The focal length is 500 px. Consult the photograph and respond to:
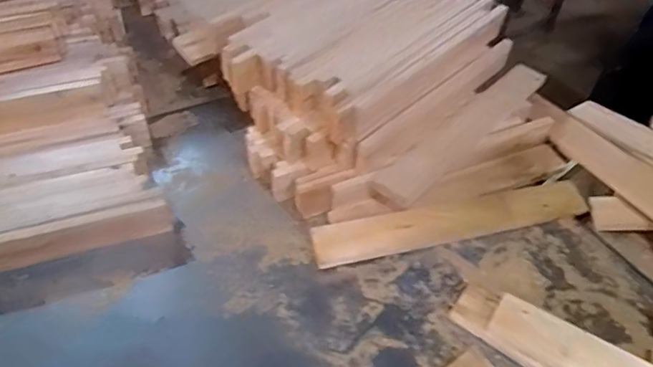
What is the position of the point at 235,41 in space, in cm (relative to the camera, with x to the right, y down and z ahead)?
(-17.0, -26.7, 93.9)

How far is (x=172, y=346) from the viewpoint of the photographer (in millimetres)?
731

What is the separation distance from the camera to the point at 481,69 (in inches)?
42.82

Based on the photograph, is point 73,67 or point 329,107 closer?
point 329,107

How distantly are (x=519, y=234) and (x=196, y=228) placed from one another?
0.579 metres

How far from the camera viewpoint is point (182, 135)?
108.4cm

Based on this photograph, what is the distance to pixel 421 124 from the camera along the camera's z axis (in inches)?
38.36

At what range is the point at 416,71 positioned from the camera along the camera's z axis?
0.912 metres

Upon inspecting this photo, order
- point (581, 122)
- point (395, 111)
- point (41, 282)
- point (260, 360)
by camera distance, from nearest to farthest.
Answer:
point (260, 360) → point (41, 282) → point (395, 111) → point (581, 122)

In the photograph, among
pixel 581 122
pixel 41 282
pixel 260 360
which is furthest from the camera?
pixel 581 122

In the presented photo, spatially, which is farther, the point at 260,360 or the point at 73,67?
the point at 73,67

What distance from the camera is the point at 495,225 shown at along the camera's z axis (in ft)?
2.977

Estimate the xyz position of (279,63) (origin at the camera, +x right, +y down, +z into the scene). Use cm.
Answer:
(-8.4, -21.4, 89.1)

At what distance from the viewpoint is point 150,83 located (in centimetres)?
121.7

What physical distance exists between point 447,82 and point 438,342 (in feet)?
1.683

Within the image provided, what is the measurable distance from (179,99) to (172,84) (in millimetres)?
72

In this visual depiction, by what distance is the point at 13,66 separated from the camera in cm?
96.4

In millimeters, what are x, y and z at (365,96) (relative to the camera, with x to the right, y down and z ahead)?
(65, -145, 834)

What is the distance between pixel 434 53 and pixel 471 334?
511 millimetres

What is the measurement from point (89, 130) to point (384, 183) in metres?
0.570

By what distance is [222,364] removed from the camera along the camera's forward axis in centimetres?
71.3

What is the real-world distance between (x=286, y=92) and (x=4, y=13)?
64.2 centimetres

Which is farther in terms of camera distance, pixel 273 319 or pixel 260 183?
pixel 260 183
